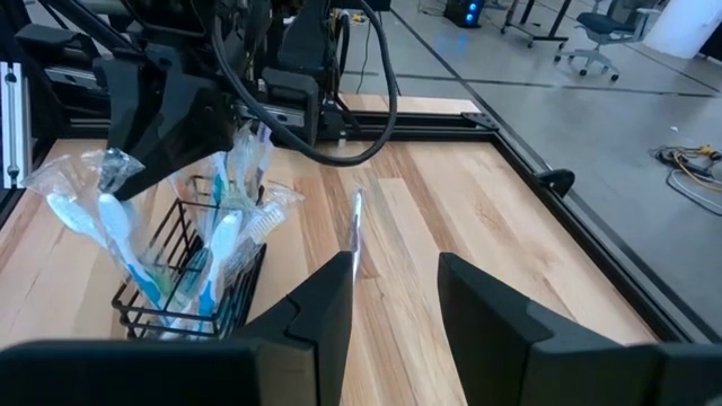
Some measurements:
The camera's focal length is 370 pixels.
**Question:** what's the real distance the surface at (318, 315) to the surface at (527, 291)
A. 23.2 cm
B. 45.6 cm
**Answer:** B. 45.6 cm

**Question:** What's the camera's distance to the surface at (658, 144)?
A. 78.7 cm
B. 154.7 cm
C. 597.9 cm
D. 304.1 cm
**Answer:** D. 304.1 cm

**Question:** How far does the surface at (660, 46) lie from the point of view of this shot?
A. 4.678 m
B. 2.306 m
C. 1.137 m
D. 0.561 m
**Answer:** A. 4.678 m

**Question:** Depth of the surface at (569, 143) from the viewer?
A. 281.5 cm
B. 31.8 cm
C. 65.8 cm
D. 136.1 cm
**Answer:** A. 281.5 cm

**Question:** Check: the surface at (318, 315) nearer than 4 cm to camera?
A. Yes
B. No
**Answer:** B. No

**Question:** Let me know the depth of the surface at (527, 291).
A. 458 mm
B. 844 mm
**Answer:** A. 458 mm

